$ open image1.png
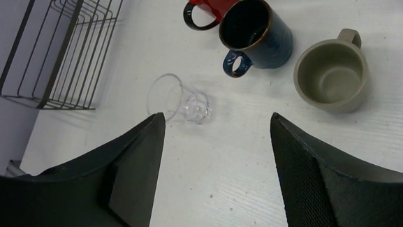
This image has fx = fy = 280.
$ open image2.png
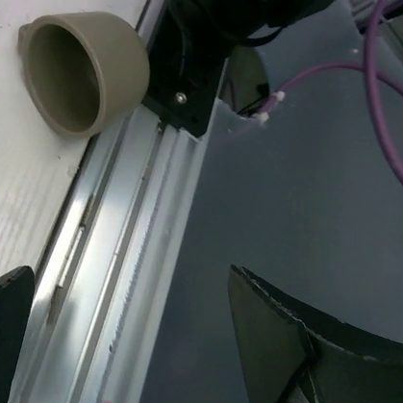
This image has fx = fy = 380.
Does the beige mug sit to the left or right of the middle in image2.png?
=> left
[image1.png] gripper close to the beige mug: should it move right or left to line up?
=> right
